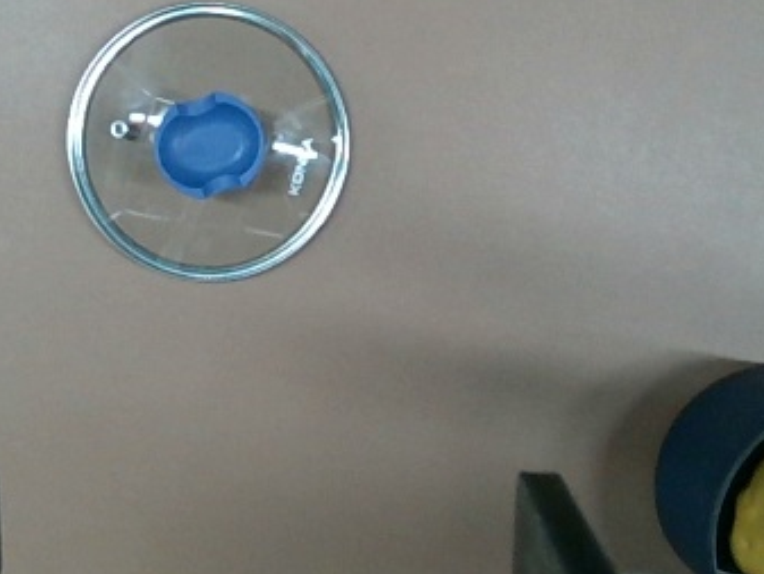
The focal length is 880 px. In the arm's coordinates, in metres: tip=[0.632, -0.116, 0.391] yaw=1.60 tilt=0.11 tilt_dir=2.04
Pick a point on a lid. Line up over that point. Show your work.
Lid: pixel (259, 232)
Where the gripper would land: (237, 262)
Error right in the picture ≈ 0.015 m
Error up in the picture ≈ 0.019 m
Picture right, in the arm's axes = (cos(yaw), sin(yaw)) = (cos(1.60), sin(1.60)) = (-0.029, 1.000)
Picture up, in the arm's axes = (-sin(yaw), cos(yaw)) = (-1.000, -0.029)
Move = error right × picture right + error up × picture up = 0.015 × (-0.029, 1.000) + 0.019 × (-1.000, -0.029) = (-0.019, 0.014) m
Target = tip + move = (0.632, -0.116) + (-0.019, 0.014) = (0.613, -0.102) m
Length of the move = √((-0.019)² + 0.014²) = 0.024 m
Lined up to begin with (within 0.02 m)? 0.024 ≥ 0.02, so no
